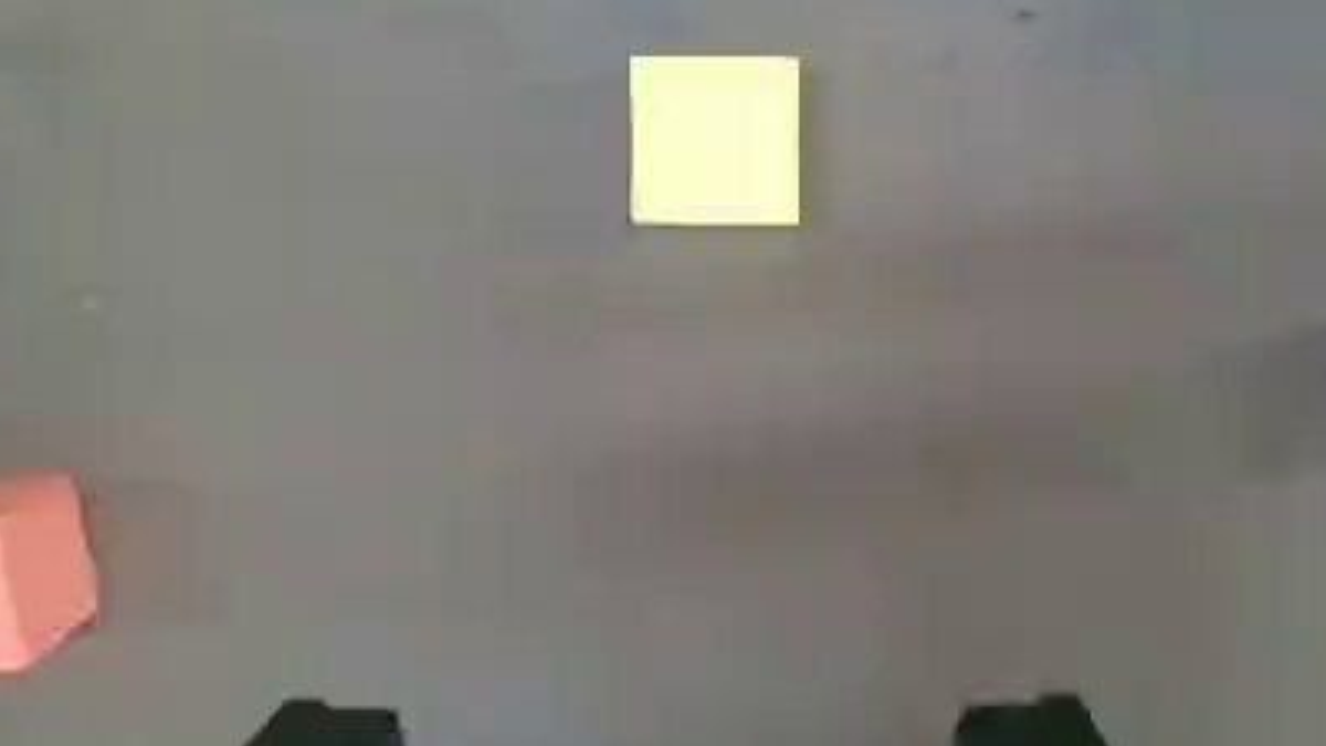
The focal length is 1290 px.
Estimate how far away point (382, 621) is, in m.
0.559
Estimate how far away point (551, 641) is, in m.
0.562
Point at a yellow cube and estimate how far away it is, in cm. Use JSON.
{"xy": [717, 117], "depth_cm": 46.5}
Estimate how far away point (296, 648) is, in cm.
56.1
